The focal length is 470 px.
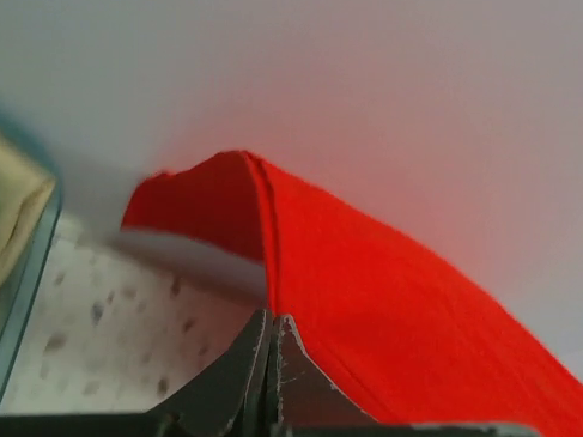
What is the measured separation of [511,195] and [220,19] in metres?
0.361

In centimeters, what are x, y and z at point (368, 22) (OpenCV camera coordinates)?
(5.8, -14.7, 35.7)

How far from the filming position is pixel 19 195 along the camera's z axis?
0.392 metres

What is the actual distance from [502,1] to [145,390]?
46.8cm

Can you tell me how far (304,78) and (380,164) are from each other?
128 millimetres

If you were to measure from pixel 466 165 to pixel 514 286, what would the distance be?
294 mm

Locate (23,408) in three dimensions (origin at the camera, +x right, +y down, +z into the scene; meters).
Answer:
(-0.228, 0.162, 0.388)

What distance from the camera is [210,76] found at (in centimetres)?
39.0

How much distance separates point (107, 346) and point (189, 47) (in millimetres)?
298

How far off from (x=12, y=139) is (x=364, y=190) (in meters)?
0.340

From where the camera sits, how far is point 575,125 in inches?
17.25

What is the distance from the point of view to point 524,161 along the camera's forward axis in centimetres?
47.4

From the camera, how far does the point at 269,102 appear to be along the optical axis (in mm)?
412

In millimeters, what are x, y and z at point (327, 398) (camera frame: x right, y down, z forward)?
(6, 32, 80)

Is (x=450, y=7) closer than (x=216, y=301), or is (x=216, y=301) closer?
(x=450, y=7)

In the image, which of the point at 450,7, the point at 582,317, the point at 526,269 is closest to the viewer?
the point at 450,7

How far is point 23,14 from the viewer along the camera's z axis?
0.347 metres

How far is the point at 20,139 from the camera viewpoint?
42.5cm

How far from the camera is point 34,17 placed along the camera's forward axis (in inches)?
13.72

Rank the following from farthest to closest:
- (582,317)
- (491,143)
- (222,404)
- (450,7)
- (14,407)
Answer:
(582,317), (491,143), (14,407), (450,7), (222,404)

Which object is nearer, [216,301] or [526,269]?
[216,301]

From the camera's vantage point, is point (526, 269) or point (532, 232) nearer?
point (532, 232)

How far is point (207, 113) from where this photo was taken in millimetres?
418
